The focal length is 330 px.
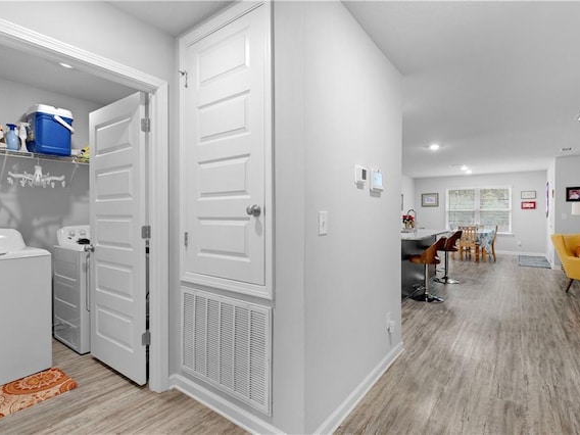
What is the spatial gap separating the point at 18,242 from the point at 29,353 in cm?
102

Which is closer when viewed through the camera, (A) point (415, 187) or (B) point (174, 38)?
(B) point (174, 38)

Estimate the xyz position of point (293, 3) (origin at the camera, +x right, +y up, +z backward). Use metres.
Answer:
(0.02, 1.06, -1.64)

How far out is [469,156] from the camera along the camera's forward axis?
22.8 feet

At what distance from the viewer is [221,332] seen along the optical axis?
2.03 m

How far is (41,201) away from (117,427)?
8.05 feet

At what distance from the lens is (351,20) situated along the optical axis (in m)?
2.03

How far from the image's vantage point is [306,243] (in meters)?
1.66

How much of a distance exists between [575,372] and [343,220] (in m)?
2.26

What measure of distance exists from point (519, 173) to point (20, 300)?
11209 mm

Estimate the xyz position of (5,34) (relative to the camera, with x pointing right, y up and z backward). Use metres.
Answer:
(-1.34, 0.87, -1.60)

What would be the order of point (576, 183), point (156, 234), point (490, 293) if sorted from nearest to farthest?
1. point (156, 234)
2. point (490, 293)
3. point (576, 183)

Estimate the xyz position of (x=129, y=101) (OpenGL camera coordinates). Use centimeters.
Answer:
(-114, 82, -238)

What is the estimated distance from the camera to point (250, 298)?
188 centimetres

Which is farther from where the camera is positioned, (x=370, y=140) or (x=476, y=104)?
(x=476, y=104)

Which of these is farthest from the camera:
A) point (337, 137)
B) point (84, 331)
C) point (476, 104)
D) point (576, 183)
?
point (576, 183)

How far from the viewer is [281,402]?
5.72 ft

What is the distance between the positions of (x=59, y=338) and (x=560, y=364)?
4423 mm

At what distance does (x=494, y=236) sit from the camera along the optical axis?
8751 mm

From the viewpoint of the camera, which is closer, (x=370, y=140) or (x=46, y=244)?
(x=370, y=140)

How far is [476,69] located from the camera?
9.17 ft

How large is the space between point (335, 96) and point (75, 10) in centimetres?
150

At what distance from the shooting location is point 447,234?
671cm
